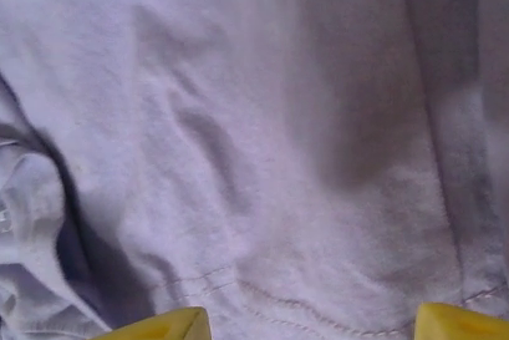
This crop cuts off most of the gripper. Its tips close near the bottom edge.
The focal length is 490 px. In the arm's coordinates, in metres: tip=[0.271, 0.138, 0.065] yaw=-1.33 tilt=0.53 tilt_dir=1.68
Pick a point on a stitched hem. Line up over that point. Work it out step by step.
Stitched hem: at (315, 323)
Where the gripper would land: (403, 211)
Error right in the picture ≈ -0.026 m
Error up in the picture ≈ -0.048 m
Picture right, in the arm's axes = (cos(yaw), sin(yaw)) = (cos(-1.33), sin(-1.33)) = (0.238, -0.971)
Picture up, in the arm's axes = (-sin(yaw), cos(yaw)) = (0.971, 0.238)
Move = error right × picture right + error up × picture up = -0.026 × (0.238, -0.971) + (-0.048) × (0.971, 0.238) = (-0.053, 0.014) m
Target = tip + move = (0.271, 0.138) + (-0.053, 0.014) = (0.218, 0.152) m
Length of the move = √((-0.053)² + 0.014²) = 0.055 m
Lined up before moving (within 0.02 m)? 0.055 ≥ 0.02, so no
